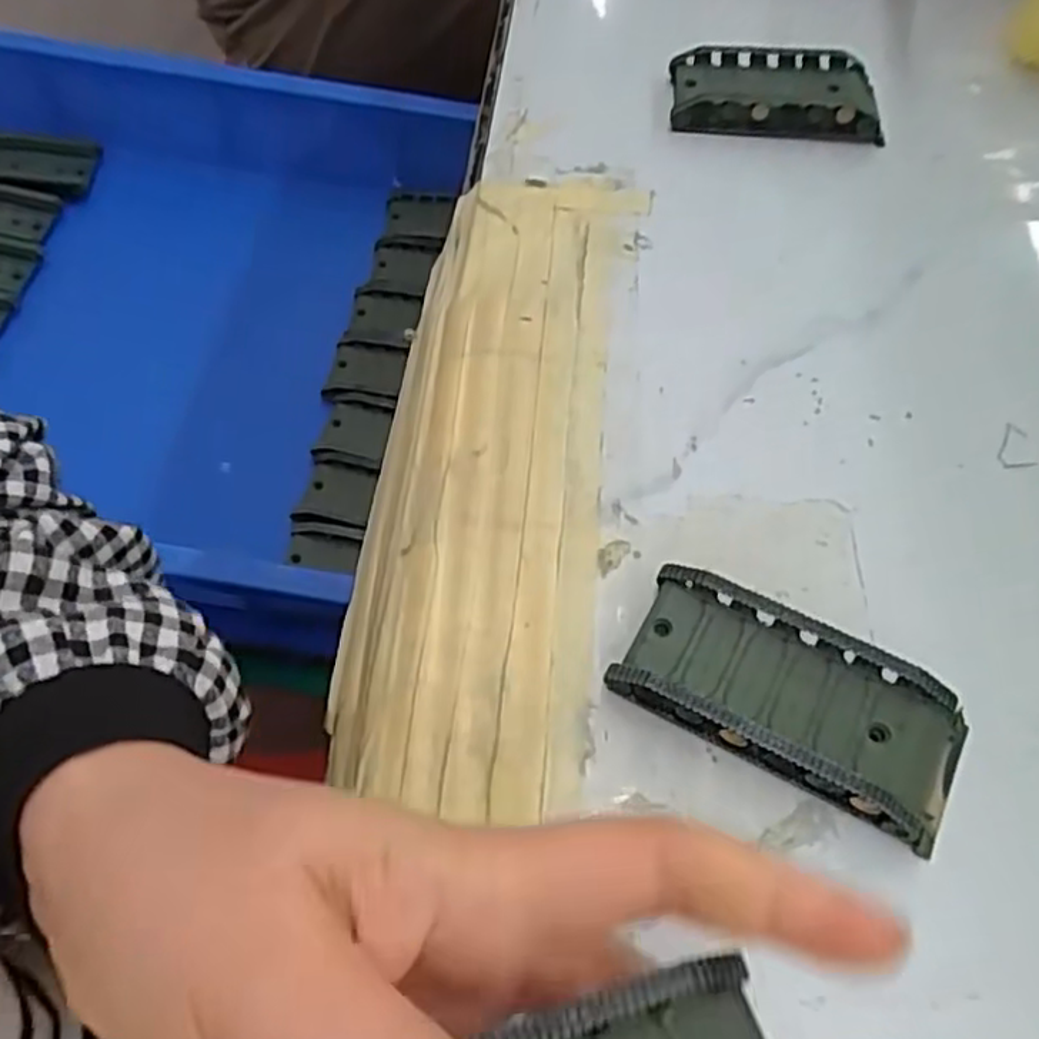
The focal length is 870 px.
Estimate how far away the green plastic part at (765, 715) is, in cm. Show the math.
Edge pixels: (645, 616), (953, 779)
Physical size: about 10.0 cm
Apparent size = sqrt((953 - 645)^2 + (779 - 616)^2) = 348 px
Distance from the camera = focal length * physical size / apparent size = 870 * 10.0 / 348 = 25.0 cm
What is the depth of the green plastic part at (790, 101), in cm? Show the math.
Edge pixels: (671, 85), (875, 98)
Physical size: about 9.5 cm
Apparent size = sqrt((875 - 671)^2 + (98 - 85)^2) = 204 px
Distance from the camera = focal length * physical size / apparent size = 870 * 9.5 / 204 = 40.5 cm
